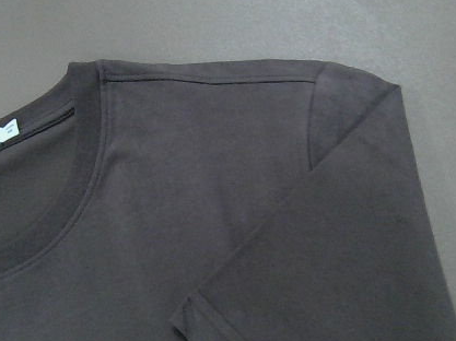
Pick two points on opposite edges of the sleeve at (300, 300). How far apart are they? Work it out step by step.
Actual size ≈ 13.3 cm
Endpoints: (182, 333), (438, 263)
Size in the image = √((438 - 182)² + (333 - 263)²) = 265 px
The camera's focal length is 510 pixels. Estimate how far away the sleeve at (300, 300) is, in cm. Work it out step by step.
Depth = focal length × actual size / size in the image = 510 × 13.3 / 265 = 25.6 cm
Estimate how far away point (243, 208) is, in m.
0.276
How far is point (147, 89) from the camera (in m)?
0.306
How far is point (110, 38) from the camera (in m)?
0.321
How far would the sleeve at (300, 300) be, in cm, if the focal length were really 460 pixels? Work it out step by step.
Depth = focal length × actual size / size in the image = 460 × 13.3 / 265 = 23.1 cm
